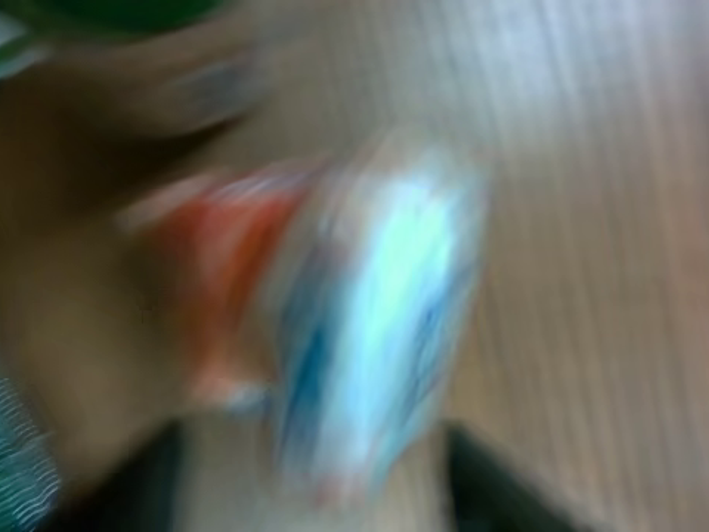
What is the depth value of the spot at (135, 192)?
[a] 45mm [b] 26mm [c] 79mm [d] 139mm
d
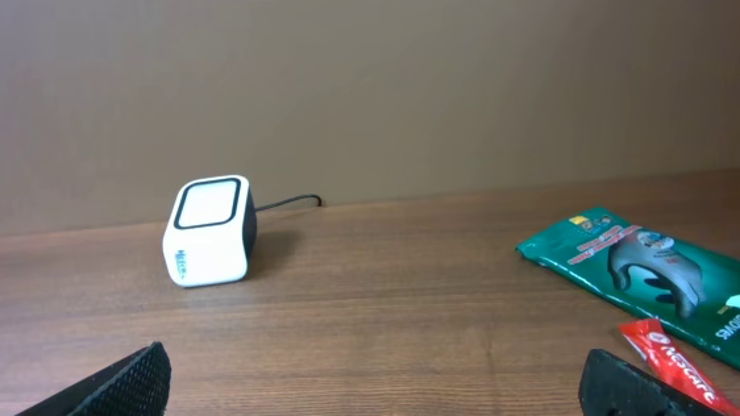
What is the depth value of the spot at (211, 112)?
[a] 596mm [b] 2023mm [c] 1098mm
a
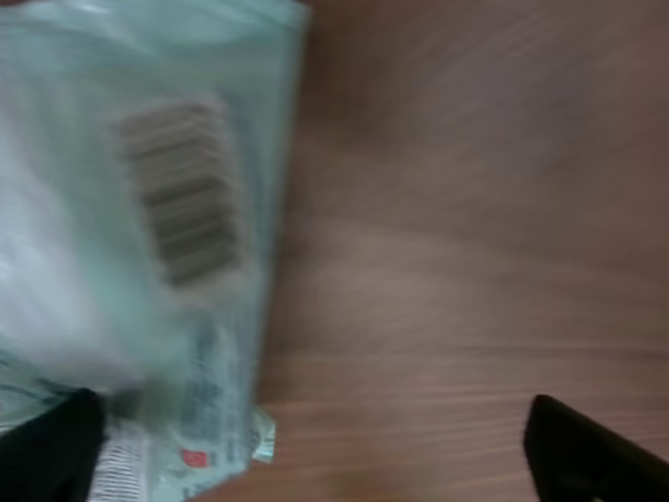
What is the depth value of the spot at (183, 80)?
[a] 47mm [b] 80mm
b
